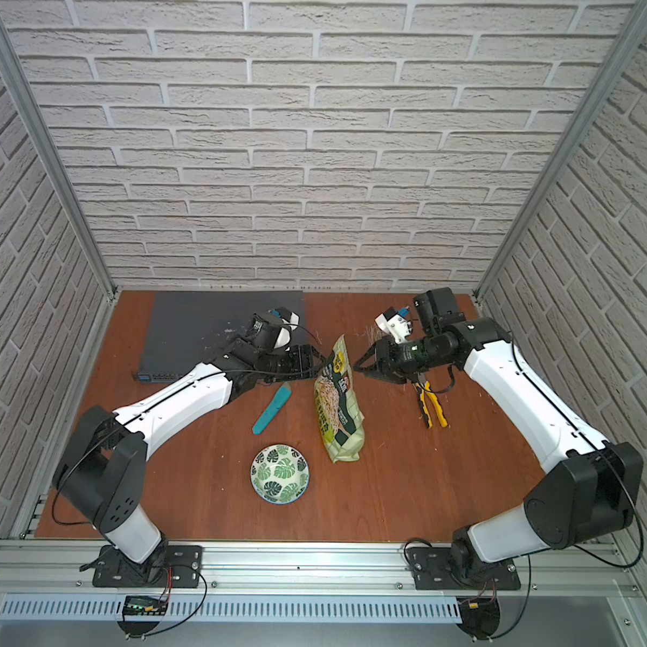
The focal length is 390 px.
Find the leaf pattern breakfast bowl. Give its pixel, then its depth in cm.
(279, 473), 86.2 cm
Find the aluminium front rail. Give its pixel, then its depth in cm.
(248, 568), 76.9 cm
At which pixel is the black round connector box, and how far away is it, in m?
(481, 615), 0.713 m
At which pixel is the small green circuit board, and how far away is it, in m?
(141, 606), 0.730 m
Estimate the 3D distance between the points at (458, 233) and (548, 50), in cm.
43.9
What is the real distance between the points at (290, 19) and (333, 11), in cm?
7.9
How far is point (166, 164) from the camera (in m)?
0.95
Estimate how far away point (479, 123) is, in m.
0.88
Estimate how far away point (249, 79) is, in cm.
80.8
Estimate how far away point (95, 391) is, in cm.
100.7
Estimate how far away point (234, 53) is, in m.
0.77
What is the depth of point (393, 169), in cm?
96.3
